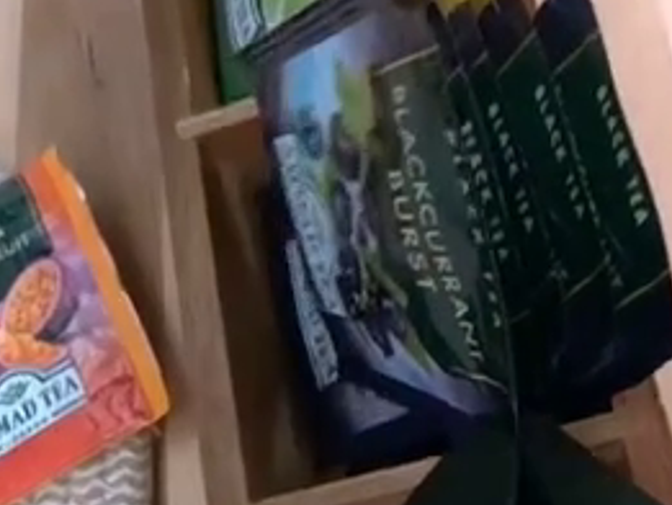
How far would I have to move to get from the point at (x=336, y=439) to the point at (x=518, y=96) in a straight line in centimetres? 6.7 centimetres.
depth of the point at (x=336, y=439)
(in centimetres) 14.7 centimetres.
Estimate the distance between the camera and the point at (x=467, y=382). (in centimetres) 12.1 centimetres.
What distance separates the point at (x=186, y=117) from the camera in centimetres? 17.4 centimetres.
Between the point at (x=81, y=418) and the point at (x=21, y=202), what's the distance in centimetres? 6.0 centimetres.
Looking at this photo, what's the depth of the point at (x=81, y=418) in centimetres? 19.8 centimetres.
